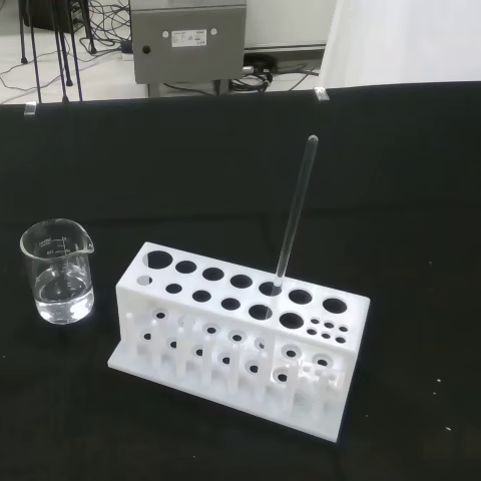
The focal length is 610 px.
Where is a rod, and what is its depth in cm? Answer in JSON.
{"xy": [313, 142], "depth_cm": 47.9}
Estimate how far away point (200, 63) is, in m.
2.527
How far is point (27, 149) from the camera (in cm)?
95.3
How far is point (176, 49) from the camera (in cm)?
248.1
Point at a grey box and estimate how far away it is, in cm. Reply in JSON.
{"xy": [167, 55], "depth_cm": 249.4}
